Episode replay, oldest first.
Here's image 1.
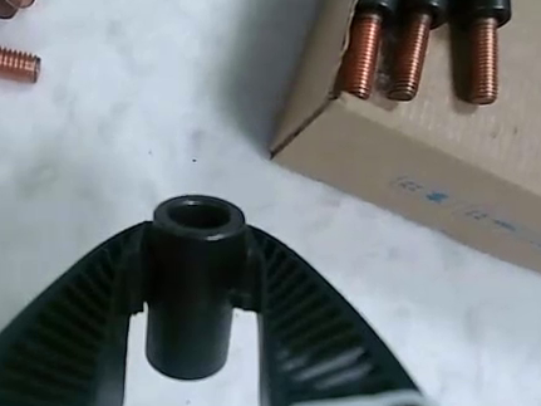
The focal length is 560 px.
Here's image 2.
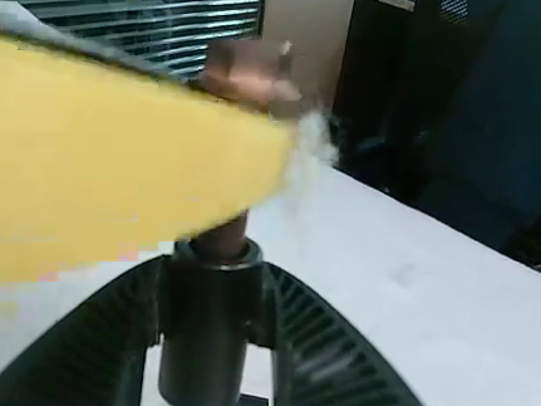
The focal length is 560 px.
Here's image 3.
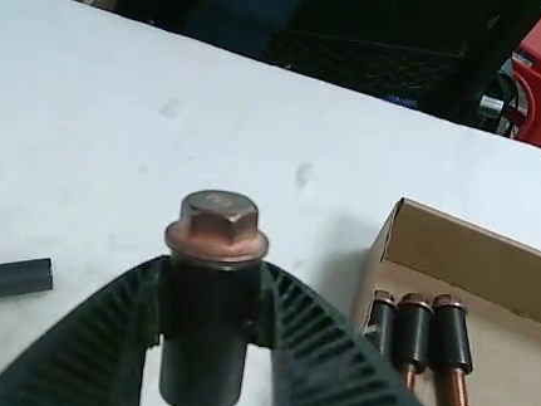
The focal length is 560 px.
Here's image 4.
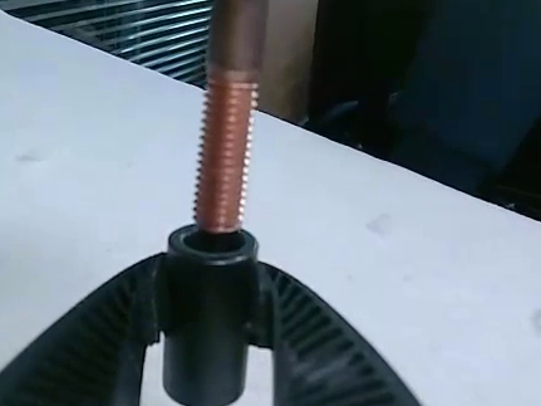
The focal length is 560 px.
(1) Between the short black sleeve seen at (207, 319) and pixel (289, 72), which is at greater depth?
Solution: pixel (289, 72)
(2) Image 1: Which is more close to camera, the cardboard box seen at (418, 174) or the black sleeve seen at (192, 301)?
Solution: the black sleeve
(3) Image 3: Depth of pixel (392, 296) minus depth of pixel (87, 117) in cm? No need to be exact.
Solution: approximately -7 centimeters
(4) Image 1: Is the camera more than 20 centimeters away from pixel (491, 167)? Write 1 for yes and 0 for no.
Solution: 0
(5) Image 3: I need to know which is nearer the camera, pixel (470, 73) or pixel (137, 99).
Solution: pixel (137, 99)
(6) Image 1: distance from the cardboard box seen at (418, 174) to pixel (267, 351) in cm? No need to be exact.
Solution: approximately 8 centimeters
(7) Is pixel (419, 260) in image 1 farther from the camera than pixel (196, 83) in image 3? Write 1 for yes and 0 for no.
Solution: 0
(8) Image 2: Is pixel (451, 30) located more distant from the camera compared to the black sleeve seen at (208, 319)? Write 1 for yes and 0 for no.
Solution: 1
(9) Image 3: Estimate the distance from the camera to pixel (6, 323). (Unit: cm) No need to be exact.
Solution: approximately 28 centimeters
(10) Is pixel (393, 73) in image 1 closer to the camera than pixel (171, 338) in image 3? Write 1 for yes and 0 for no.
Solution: 0
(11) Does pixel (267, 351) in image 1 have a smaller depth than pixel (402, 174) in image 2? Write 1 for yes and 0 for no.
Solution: 1
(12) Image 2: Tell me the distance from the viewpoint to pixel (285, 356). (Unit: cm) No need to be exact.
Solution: approximately 10 centimeters
